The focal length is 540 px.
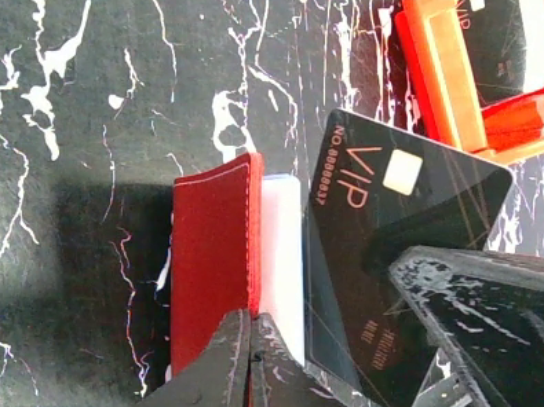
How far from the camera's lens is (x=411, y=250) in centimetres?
14.7

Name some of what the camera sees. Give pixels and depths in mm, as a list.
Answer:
- dark red card holder (215, 263): 162 mm
- black VIP card (391, 249): 156 mm

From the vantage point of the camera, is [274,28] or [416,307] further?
[274,28]

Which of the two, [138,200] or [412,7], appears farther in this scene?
[412,7]

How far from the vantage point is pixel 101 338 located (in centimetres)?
20.5

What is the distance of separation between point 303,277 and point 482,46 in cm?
30.5

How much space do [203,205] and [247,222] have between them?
0.100 feet

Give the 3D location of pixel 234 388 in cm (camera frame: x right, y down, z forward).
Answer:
(-0.6, 3.1, 8.8)

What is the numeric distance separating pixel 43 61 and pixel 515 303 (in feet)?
0.576

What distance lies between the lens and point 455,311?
0.463 feet

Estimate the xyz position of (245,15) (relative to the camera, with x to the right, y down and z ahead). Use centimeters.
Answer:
(-1.3, -9.1, 27.1)

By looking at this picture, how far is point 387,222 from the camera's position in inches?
6.09

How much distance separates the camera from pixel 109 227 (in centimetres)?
21.2

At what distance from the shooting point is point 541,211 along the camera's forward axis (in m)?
0.549

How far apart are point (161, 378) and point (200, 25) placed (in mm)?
159

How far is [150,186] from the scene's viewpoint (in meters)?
0.227

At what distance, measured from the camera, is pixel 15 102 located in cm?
19.0

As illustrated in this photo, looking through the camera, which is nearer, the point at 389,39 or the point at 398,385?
the point at 398,385
